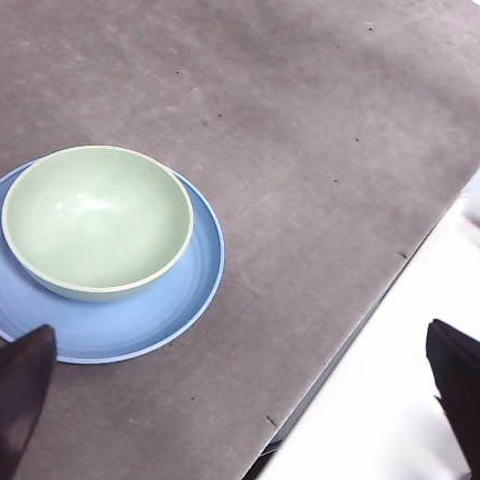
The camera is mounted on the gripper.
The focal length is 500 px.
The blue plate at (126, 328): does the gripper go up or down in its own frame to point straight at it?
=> Down
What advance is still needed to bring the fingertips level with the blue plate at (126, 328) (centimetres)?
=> About 22 cm
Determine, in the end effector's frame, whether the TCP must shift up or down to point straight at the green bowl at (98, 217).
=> Down
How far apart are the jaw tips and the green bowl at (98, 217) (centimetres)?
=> About 34 cm
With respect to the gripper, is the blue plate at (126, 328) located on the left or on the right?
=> Left
